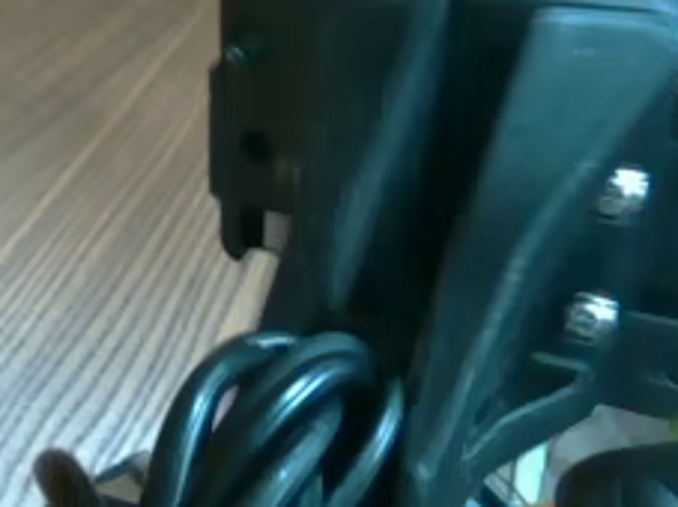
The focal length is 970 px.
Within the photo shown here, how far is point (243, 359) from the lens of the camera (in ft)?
0.317

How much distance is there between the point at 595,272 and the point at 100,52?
389mm

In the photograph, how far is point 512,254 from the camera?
0.119 meters

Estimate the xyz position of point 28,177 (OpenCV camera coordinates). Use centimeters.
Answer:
(-13.4, -3.3, 40.4)

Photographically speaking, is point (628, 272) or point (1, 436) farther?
point (1, 436)

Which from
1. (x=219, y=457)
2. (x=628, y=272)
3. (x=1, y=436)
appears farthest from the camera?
(x=1, y=436)

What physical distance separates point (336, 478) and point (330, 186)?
42 mm

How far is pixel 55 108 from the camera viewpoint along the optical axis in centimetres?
44.0

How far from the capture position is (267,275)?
20.16 inches

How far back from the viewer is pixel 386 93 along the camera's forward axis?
131mm

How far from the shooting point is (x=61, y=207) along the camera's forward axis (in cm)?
41.2

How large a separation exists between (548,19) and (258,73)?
50mm

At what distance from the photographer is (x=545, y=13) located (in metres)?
0.134

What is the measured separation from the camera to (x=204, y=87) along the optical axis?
551 mm

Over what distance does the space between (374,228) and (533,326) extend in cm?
3.7

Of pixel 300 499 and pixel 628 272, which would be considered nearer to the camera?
pixel 300 499

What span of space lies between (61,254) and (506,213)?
1.012 ft

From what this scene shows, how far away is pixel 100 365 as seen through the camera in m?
0.387

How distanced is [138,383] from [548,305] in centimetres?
27.8

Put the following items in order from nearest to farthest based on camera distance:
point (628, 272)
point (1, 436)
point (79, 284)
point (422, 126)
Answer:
point (422, 126) → point (628, 272) → point (1, 436) → point (79, 284)

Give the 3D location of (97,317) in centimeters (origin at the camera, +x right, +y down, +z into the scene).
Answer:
(-10.2, 2.7, 39.8)

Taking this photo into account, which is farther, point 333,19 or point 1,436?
point 1,436

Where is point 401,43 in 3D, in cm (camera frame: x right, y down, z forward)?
(0.8, -2.8, 13.4)
